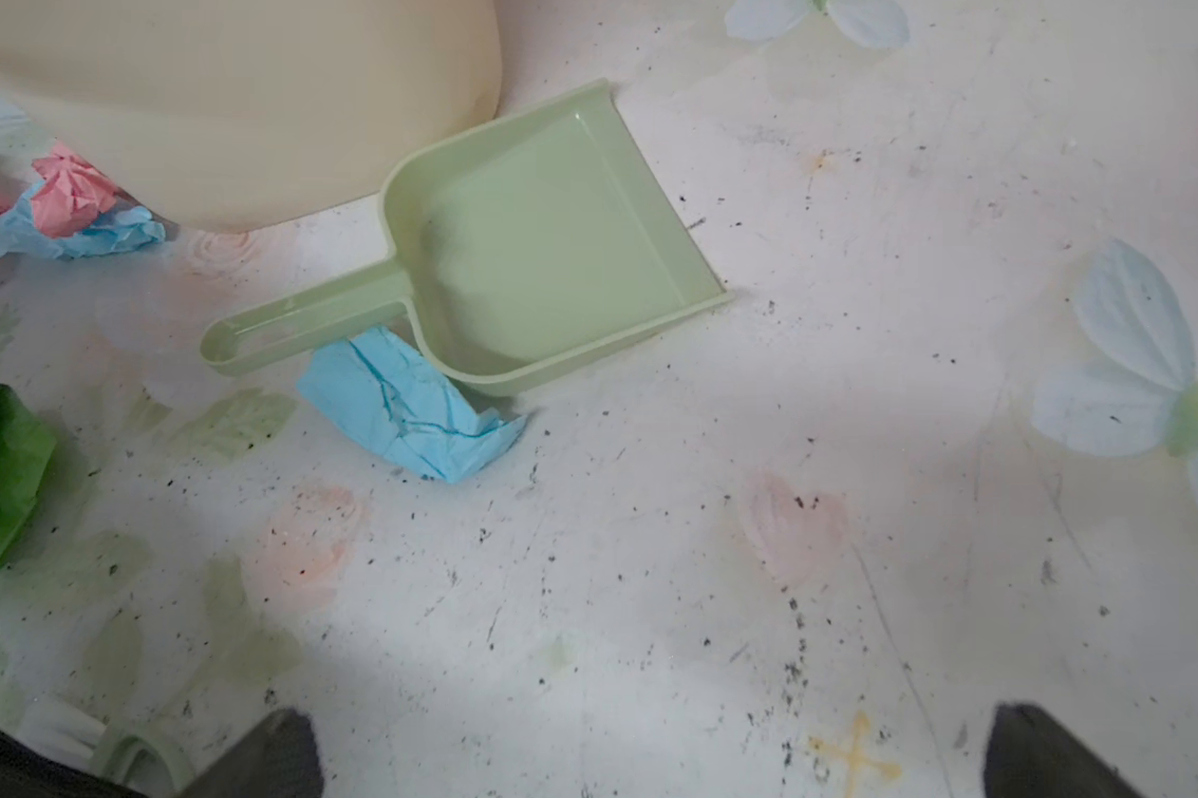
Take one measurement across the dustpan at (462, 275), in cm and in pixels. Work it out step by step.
Physical size ≈ 18.1 cm
Edge pixels: (236, 374), (662, 189)
Size in the image = √((662 - 236)² + (374 - 189)²) = 464 px
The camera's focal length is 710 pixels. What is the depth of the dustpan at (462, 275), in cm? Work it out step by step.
Distance from the camera = focal length × physical size / size in the image = 710 × 18.1 / 464 = 27.7 cm
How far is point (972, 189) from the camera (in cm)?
28.7
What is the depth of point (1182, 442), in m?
0.233
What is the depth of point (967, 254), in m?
0.275
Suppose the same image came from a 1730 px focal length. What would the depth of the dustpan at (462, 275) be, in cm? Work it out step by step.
Distance from the camera = focal length × physical size / size in the image = 1730 × 18.1 / 464 = 67.5 cm
